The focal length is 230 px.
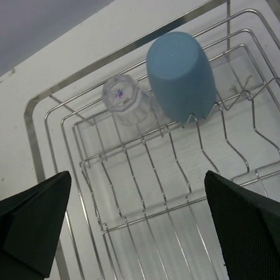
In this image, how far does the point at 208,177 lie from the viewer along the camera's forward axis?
14.2 cm

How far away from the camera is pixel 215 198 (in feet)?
0.412

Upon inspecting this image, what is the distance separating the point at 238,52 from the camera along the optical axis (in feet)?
1.095

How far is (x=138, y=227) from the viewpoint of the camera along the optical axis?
13.21 inches

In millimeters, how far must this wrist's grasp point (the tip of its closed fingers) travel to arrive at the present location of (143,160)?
201

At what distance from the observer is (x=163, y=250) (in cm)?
32.0

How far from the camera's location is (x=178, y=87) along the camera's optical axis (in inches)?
8.92

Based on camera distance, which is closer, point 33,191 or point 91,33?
point 33,191

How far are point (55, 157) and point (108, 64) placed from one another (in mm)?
185

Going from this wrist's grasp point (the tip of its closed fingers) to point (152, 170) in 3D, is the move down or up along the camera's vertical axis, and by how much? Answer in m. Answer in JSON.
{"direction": "down", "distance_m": 0.026}

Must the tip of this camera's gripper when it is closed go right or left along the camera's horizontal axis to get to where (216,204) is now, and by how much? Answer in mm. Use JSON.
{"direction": "right", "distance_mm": 45}

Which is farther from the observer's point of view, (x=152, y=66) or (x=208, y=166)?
(x=208, y=166)

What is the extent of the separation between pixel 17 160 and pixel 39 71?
17.3 centimetres

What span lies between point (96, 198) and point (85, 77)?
0.683ft

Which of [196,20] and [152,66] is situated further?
[196,20]

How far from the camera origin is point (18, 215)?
83 millimetres

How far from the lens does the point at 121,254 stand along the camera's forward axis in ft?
1.106

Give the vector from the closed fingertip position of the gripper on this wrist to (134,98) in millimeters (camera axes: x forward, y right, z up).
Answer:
(123, -4, 69)

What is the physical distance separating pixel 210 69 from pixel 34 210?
0.215m

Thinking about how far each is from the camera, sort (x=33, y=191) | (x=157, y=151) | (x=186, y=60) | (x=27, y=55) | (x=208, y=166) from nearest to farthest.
(x=33, y=191) → (x=186, y=60) → (x=208, y=166) → (x=157, y=151) → (x=27, y=55)

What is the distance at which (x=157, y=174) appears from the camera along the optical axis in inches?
13.36

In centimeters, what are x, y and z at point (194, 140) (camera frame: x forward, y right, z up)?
(33.2, 7.8, 0.0)

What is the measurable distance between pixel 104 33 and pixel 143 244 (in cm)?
35.9

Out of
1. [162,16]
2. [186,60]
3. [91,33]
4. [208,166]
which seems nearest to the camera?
[186,60]

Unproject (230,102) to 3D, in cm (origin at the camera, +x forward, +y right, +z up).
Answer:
(32.5, 12.8, 5.2)

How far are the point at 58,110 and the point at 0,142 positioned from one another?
0.460ft

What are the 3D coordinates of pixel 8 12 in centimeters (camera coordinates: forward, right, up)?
(37.7, -21.7, 21.2)
